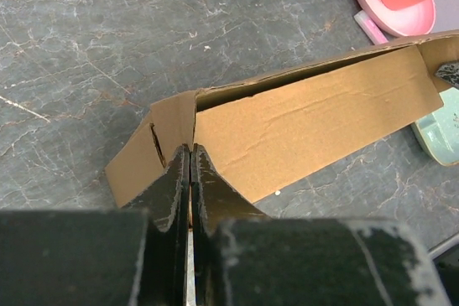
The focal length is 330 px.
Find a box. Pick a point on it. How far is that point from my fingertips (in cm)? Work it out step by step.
Where the fingertips would meet: pixel (191, 153), depth ≈ 14.9 cm
Box: pixel (271, 128), depth ≈ 20.7 cm
Forward = object depth − fingertip depth = 20.7 − 14.9 = 5.8 cm
Right of the fingertips ≈ 5.0 cm
Down from the fingertips ≈ -0.8 cm
Straight-line distance = √(forward² + right² + down²) = √(5.8² + 5.0² + (-0.8)²) = 7.7 cm
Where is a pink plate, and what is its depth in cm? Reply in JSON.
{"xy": [411, 21], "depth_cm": 59.3}
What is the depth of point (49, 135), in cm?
32.5
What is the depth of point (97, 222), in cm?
3.4
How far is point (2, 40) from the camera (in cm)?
33.3
